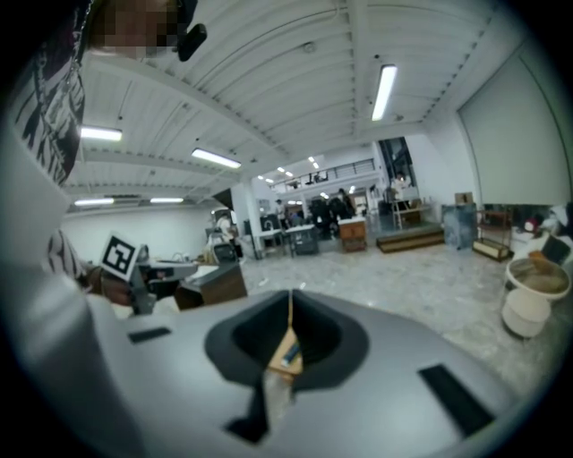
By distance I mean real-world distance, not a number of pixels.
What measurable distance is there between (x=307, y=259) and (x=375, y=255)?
5.119ft

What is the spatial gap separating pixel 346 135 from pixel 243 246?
4.33m

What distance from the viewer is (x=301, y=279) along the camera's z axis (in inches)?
89.90

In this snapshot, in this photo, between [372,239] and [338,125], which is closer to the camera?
[338,125]

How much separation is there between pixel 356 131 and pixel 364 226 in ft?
7.40

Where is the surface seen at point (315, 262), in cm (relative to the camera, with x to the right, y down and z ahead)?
(57.3, 85.3, 295.9)

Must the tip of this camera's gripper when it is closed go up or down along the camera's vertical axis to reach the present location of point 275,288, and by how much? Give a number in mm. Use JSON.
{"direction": "down", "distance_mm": 1014}

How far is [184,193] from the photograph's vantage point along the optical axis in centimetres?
406.8

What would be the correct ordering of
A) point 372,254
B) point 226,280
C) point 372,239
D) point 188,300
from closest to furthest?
point 226,280
point 188,300
point 372,254
point 372,239

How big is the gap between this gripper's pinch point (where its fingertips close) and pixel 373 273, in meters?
2.33

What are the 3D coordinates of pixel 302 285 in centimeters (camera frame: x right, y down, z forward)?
(19.1, 98.0, 205.1)

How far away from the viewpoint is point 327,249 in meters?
3.57

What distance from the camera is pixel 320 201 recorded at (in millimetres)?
3929

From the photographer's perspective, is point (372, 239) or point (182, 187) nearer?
point (372, 239)

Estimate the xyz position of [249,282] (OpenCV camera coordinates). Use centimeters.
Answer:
(-82.1, 114.9, 251.6)

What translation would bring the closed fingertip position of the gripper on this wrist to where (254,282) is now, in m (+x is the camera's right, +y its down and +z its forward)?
(-0.696, 1.079, 2.387)

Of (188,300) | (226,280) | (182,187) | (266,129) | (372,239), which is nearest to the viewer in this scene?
(226,280)

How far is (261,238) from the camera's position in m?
4.29

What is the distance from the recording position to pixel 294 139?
9.431ft

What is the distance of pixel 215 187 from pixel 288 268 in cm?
416.3

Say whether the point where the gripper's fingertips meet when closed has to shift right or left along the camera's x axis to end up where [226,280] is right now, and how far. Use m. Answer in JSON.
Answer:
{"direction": "left", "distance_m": 0.555}

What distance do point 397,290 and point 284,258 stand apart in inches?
110.95

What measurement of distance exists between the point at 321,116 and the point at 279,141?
1.13m

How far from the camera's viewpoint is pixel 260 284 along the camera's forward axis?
7.820 ft

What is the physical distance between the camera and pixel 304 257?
3493mm

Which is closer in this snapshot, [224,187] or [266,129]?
[266,129]

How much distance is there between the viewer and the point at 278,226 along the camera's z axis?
4433 millimetres
